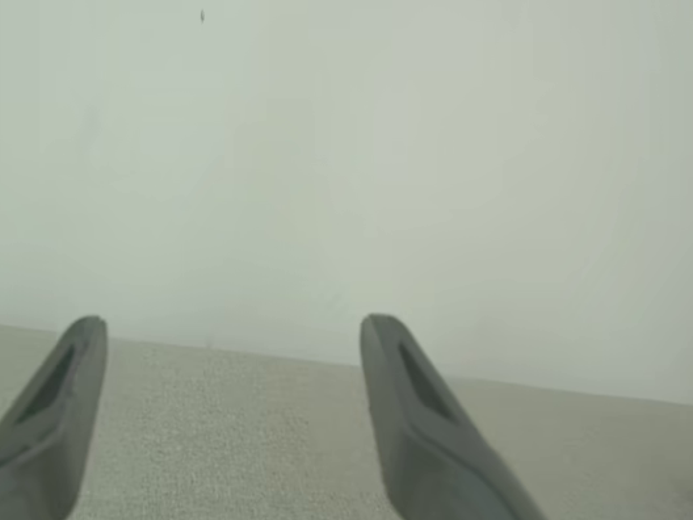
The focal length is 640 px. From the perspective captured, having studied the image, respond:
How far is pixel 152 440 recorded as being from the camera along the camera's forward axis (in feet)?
1.105

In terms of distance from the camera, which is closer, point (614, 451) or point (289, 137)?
point (614, 451)

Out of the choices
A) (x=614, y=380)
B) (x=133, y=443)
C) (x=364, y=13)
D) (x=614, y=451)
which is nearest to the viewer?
(x=133, y=443)

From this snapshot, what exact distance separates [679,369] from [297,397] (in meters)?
0.590

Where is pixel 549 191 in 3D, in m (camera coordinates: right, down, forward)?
(0.204, -0.069, 0.706)

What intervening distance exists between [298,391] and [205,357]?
0.076 metres

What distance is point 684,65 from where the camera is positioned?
706 mm

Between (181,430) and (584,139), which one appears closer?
(181,430)

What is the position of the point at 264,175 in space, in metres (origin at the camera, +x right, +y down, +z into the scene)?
(-0.079, -0.081, 0.610)

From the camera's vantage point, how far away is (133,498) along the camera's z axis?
0.290 metres

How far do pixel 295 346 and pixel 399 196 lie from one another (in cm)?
18.7

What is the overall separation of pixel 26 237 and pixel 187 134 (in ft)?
0.588

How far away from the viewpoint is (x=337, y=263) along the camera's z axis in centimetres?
66.1

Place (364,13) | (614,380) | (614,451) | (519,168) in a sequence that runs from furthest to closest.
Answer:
(614,380), (519,168), (364,13), (614,451)

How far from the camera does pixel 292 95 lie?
0.596 metres

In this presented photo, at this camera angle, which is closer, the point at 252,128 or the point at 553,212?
the point at 252,128

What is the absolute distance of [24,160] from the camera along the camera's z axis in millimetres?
538

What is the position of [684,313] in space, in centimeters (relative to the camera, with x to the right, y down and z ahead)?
(38.9, 6.5, 80.9)

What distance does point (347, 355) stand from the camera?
0.696 m

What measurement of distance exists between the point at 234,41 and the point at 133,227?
19.2 centimetres

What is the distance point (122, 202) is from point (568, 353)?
0.533m

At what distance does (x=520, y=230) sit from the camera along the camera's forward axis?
71.0cm

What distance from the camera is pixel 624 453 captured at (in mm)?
494
